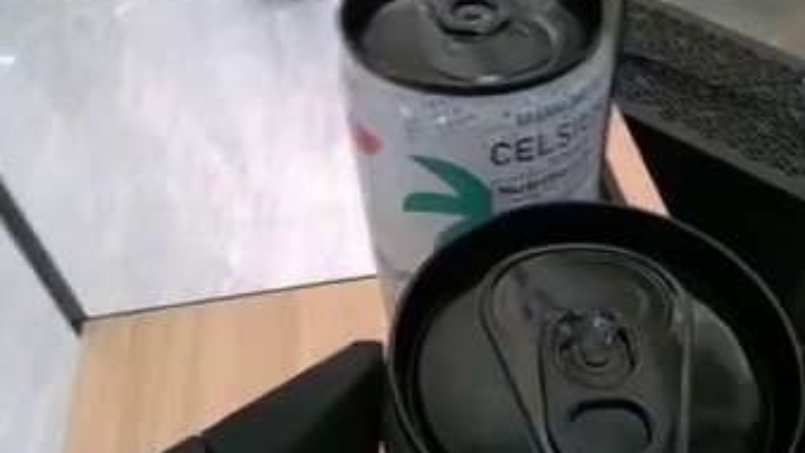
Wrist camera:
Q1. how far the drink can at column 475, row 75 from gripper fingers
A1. 67 millimeters

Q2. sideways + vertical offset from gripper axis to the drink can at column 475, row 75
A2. left: 19 millimeters, then up: 34 millimeters

